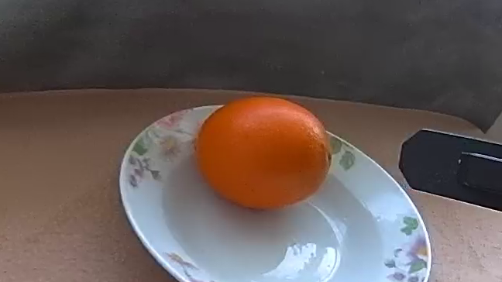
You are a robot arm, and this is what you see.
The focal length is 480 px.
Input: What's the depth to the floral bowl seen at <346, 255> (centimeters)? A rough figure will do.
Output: The floral bowl seen at <346, 255> sits about 27 centimeters away.
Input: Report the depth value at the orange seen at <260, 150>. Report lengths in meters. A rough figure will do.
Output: The orange seen at <260, 150> sits about 0.26 meters away.
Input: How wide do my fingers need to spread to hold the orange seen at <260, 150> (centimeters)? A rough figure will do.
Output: Around 8 centimeters, I'd say.
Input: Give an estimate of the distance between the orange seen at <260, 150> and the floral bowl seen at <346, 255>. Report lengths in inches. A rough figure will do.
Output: 3 inches
